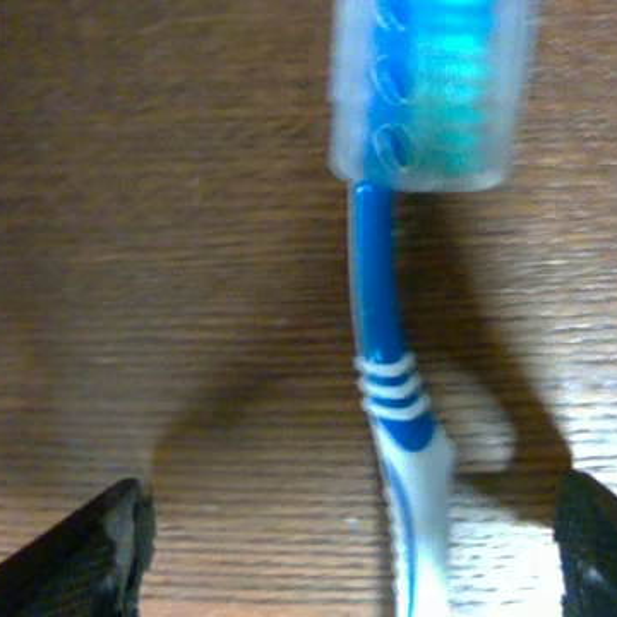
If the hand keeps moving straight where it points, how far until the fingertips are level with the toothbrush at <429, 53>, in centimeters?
0.8 cm
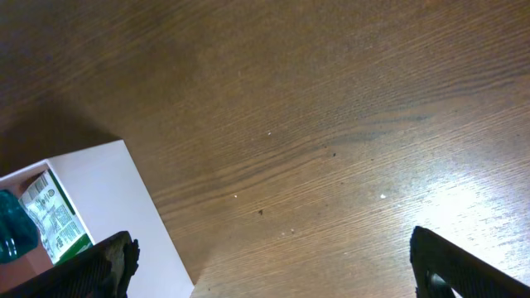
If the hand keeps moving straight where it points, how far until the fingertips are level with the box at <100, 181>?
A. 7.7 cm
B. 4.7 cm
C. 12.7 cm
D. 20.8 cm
C. 12.7 cm
